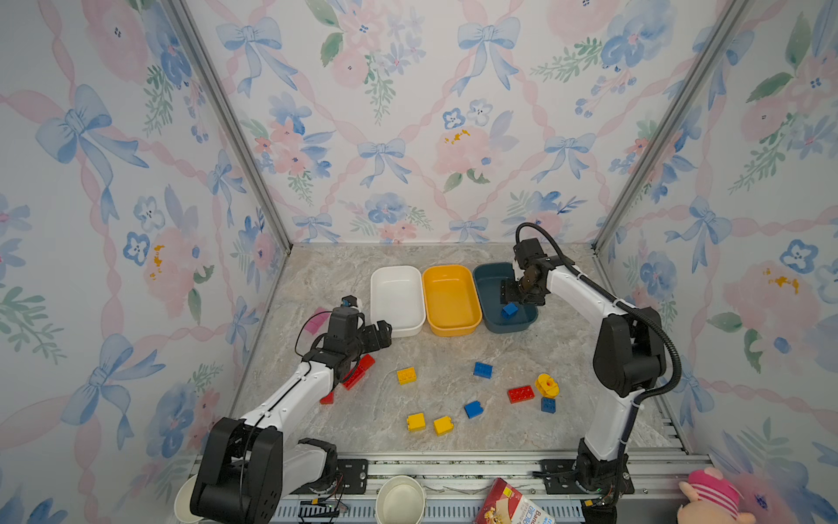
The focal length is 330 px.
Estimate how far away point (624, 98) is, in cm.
86.3
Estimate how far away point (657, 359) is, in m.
0.532
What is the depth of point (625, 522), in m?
0.724
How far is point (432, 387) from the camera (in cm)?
89.1
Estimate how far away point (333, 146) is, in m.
0.968
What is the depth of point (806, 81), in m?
0.586
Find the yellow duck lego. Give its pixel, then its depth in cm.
(545, 384), 87.2 cm
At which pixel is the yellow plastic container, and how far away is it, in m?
(451, 296), 1.070 m
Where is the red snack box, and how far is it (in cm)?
(504, 503), 69.1 cm
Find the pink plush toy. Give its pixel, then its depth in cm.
(708, 496), 67.9 cm
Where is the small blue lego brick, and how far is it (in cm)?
(548, 405), 84.6 cm
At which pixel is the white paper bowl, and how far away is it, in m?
(400, 499), 0.727 m
